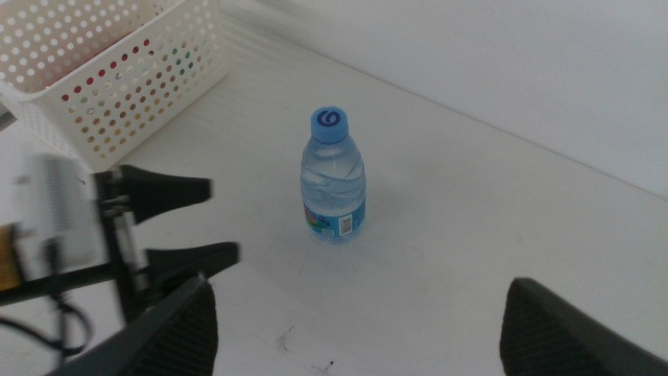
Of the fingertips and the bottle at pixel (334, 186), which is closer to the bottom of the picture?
The fingertips are nearer the bottom of the picture than the bottle at pixel (334, 186).
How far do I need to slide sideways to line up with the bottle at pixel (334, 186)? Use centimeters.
0.7 cm left, approximately.
